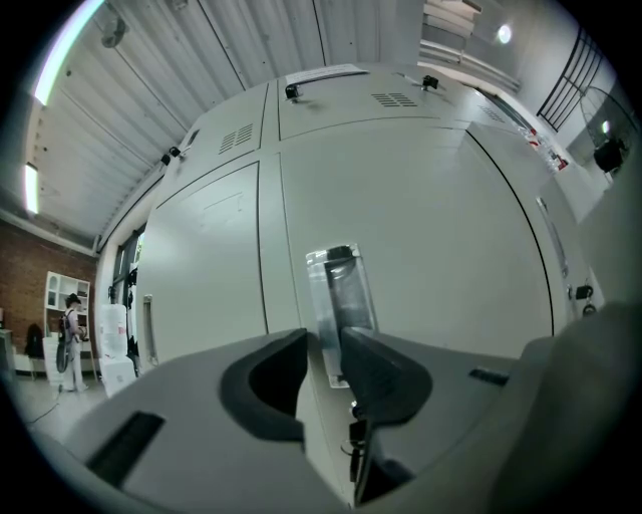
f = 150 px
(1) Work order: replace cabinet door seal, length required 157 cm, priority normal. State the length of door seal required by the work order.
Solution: 157 cm
(2) What is the depth value of the handle at pixel [339, 286] (centimeters)? Just the number.
Solution: 11.3
(3) I'd like the distance from the camera to the point at [302, 371]. Report lengths in centimeters. Just the number.
Solution: 10.1
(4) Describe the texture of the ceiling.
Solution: It is pale and ribbed, like corrugated panels.
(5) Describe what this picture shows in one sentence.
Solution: A fisheye view shows a gripper with dark fingertips at a recessed handle on a large pale cabinet, with a person standing in the room at the left.
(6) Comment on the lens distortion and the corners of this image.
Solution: The view is strongly curved by a fisheye lens, and the corners are black.
